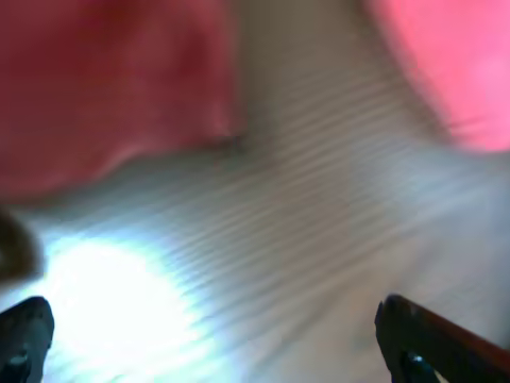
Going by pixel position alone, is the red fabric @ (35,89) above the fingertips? yes
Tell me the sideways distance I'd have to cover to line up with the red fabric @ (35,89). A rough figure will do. 0.05 m left
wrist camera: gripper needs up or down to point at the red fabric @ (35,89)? up
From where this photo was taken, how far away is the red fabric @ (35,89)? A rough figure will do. 0.09 m
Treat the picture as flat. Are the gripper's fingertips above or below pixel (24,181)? below
